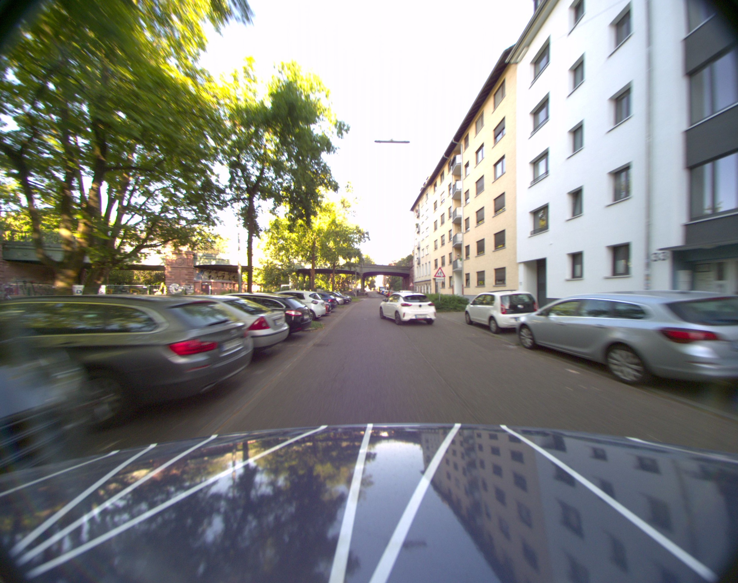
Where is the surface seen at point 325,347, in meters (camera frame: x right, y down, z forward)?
(-1.39, 1.62, 7.93)

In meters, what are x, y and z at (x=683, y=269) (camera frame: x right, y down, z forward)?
(10.02, -0.81, 8.30)

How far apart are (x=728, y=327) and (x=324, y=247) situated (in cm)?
2057

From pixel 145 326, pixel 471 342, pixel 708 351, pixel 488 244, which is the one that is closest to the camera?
pixel 145 326

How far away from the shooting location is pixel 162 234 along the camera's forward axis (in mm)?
17394

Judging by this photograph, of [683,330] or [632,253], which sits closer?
[683,330]

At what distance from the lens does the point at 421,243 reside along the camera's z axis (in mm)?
45323

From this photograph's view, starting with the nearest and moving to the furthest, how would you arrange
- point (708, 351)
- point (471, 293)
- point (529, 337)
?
point (708, 351) → point (529, 337) → point (471, 293)

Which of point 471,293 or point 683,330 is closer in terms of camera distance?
point 683,330

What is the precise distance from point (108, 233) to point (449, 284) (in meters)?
29.3

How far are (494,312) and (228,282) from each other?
1448 inches

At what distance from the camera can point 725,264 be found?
299 inches

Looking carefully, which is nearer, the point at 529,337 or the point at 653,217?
the point at 529,337

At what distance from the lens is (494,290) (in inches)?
797

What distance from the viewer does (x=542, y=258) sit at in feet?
47.5

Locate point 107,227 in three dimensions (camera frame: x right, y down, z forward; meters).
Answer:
(-14.09, -3.57, 13.90)

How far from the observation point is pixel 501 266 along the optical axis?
63.1 ft

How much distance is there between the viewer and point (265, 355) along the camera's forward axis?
538 cm

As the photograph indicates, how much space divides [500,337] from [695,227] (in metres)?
6.54

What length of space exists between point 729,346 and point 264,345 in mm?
7114

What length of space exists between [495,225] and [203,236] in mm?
21345

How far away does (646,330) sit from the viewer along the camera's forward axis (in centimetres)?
397

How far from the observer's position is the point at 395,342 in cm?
822
